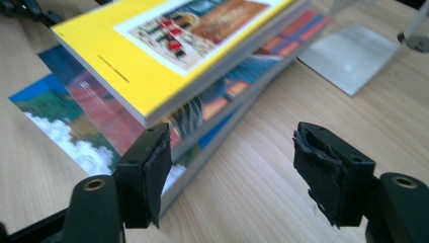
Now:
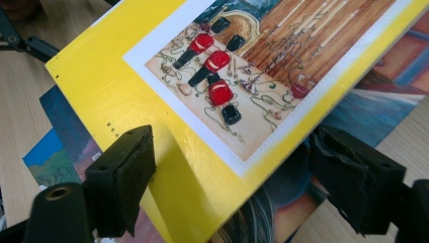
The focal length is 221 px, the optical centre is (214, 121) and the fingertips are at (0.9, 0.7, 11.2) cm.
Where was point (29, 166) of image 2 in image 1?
[15, 102]
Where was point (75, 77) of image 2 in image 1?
[77, 34]
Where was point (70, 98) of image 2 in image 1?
[72, 45]
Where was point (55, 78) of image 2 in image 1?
[60, 33]
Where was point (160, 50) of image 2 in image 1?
[138, 25]
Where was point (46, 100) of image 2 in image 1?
[43, 54]
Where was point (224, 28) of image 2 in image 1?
[179, 18]
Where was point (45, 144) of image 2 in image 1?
[31, 88]
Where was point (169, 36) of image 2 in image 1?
[145, 20]
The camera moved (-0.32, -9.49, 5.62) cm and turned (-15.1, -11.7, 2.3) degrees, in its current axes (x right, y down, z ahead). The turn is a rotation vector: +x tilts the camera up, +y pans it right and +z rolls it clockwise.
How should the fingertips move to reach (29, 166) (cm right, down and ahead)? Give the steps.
Same point in image 1: (15, 102)
Lens distortion: small
Without the rotation = (15, 102) rotated by (15.1, 11.7, -2.3) degrees = (76, 54)
Disparity in y = 54 - 166 = -112 px
Pixels from centre = 54 - 121 = -67 px
Depth = (focal length * move down - pixels from centre * move ahead) / disparity = (221 * (-9.49) - (-67) * 5.62) / (-112) = (-2097.29 - (-376.54)) / (-112) = -1720.75 / (-112) = 15.4 cm
Right of the camera = (x - centre x) * depth / focal length = (29 - 214) * 15.4 / 221 = -12.9 cm
Down from the camera = (y - centre y) * depth / focal length = (166 - 121) * 15.4 / 221 = 3.1 cm
From the fingertips = (right, down, depth) - fingertips = (-12.9, 3.1, 15.4) - (0.9, 0.7, 11.2) = (-13.8, 2.4, 4.2) cm
Between the fingers? no
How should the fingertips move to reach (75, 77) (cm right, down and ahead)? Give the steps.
Same point in image 1: (77, 34)
Lens distortion: small
Without the rotation = (77, 34) rotated by (15.1, 11.7, -2.3) degrees = (115, -23)
Disparity in y = -23 - 77 = -100 px
Pixels from centre = -23 - 121 = -144 px
Depth = (focal length * move down - pixels from centre * move ahead) / disparity = (221 * (-9.49) - (-144) * 5.62) / (-100) = (-2097.29 - (-809.28)) / (-100) = -1288.01 / (-100) = 12.9 cm
Right of the camera = (x - centre x) * depth / focal length = (75 - 214) * 12.9 / 221 = -8.1 cm
Down from the camera = (y - centre y) * depth / focal length = (77 - 121) * 12.9 / 221 = -2.6 cm
From the fingertips = (right, down, depth) - fingertips = (-8.1, -2.6, 12.9) - (0.9, 0.7, 11.2) = (-9.0, -3.3, 1.7) cm
Between the fingers? no
